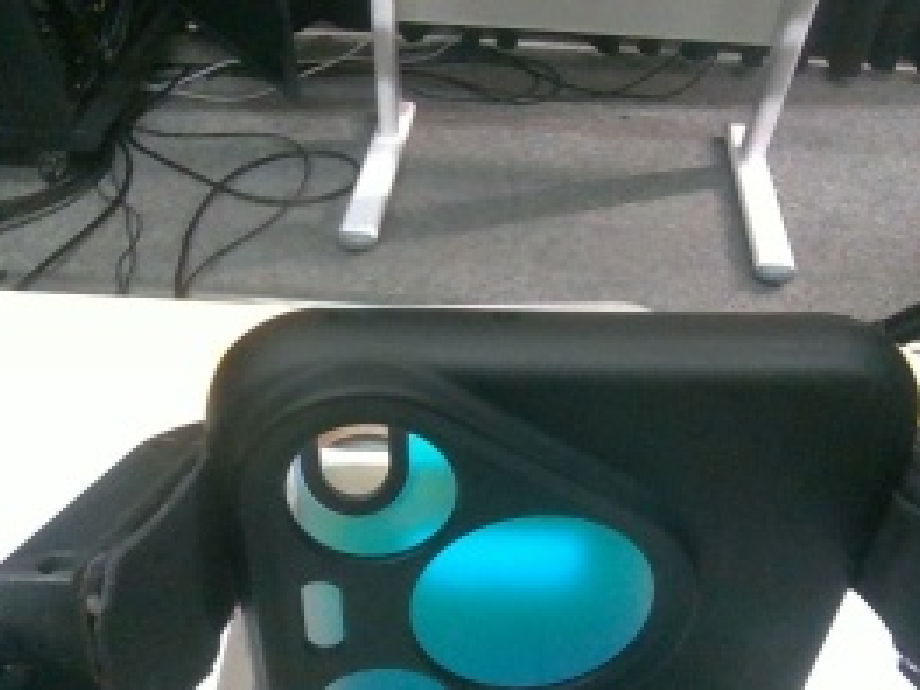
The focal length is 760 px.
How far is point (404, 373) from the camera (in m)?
0.07
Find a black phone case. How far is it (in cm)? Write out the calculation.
Pixel: (554, 562)
Edge pixels: (232, 576), (848, 576)
Apparent size = 848 - 232 = 616 px
Real size: about 7.1 cm
Depth = focal length * real size / apparent size = 760 * 7.1 / 616 = 8.8 cm
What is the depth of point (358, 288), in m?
1.33
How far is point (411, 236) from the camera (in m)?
1.42
